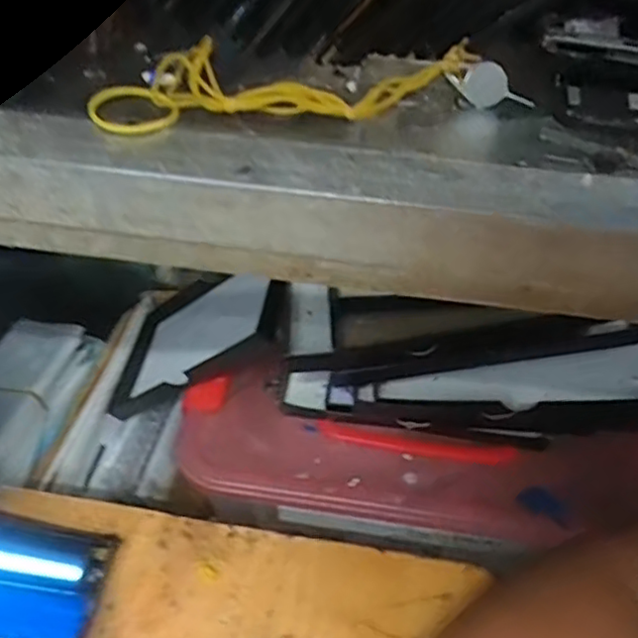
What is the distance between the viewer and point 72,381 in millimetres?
531

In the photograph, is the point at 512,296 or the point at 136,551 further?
the point at 136,551

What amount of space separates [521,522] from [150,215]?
29.4 centimetres

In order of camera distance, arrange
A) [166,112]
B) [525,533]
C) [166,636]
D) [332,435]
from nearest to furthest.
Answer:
[166,112] → [166,636] → [525,533] → [332,435]

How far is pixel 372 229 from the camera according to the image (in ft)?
0.642

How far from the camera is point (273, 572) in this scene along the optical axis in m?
0.342

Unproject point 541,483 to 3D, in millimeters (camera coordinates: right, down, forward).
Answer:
(143, 106, 416)

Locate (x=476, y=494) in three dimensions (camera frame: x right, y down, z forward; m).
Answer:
(0.102, 0.114, 0.419)

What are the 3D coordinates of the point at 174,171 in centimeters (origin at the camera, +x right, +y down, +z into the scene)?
(-4.3, -4.4, 19.4)

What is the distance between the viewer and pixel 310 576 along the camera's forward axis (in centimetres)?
34.0

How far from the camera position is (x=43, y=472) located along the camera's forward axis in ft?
1.527

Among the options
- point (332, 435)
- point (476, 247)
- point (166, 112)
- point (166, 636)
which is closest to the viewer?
point (476, 247)

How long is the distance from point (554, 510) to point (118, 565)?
25.4 centimetres

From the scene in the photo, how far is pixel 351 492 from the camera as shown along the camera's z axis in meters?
0.404

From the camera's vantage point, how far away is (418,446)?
0.428m

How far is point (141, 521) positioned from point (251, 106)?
0.804 ft

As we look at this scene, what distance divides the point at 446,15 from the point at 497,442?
28.2 centimetres

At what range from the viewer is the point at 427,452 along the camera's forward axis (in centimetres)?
42.6

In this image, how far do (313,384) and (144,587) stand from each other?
6.82 inches

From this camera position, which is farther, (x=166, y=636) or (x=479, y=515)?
(x=479, y=515)

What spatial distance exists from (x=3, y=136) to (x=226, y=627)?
0.249 metres

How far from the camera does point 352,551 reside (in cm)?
34.9
